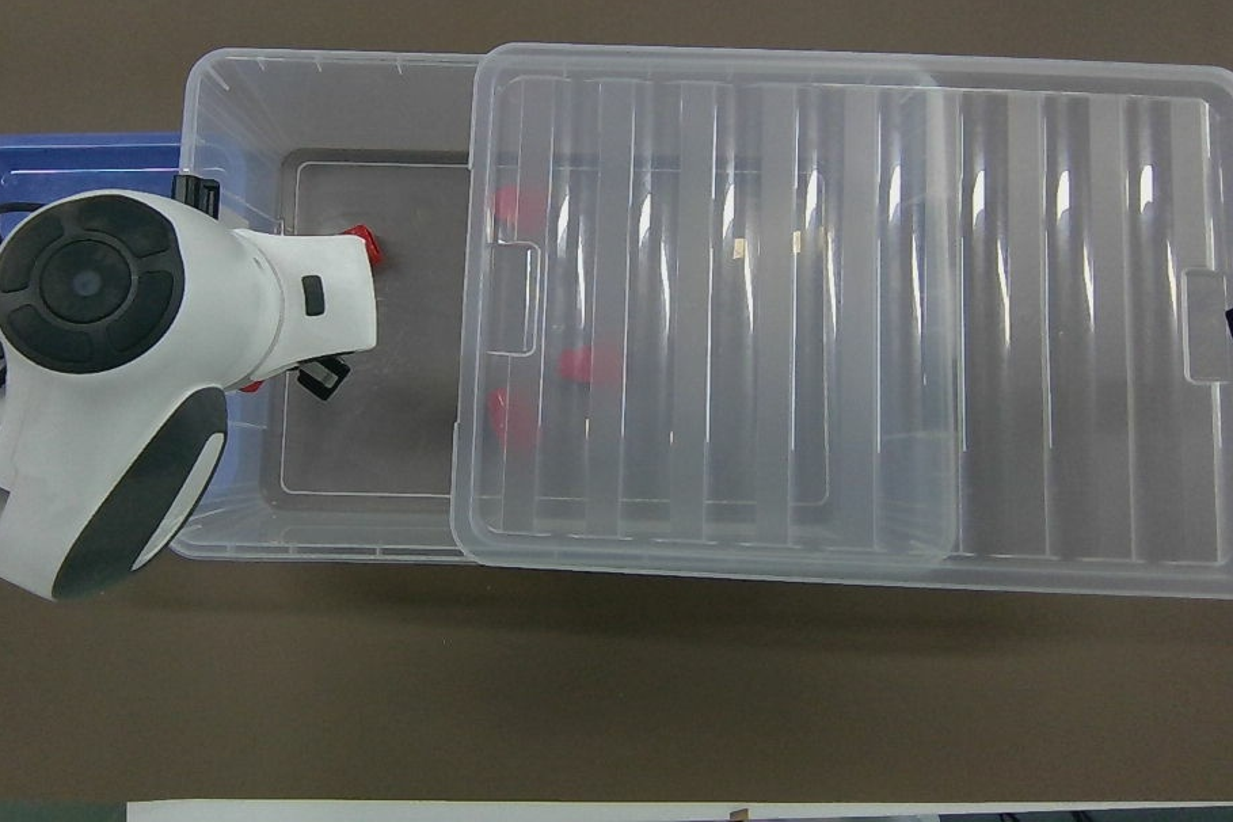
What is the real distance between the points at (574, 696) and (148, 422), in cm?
55.8
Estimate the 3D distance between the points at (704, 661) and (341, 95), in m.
0.618
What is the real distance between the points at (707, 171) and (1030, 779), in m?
0.606
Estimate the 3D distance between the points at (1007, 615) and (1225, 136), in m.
0.430
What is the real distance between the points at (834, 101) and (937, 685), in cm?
51.5
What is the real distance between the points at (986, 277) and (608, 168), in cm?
32.6
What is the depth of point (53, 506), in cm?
36.4
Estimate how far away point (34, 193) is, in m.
0.874
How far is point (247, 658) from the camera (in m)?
0.823
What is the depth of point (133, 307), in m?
0.343
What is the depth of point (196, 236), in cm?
36.9
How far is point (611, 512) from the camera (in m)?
0.667
